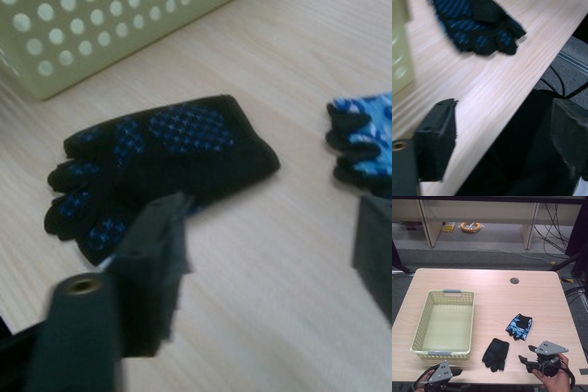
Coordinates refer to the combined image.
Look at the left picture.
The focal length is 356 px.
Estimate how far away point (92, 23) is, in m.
0.231
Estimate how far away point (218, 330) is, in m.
0.158
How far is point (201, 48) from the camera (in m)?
0.273
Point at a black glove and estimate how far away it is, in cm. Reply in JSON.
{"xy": [154, 156], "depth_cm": 19.9}
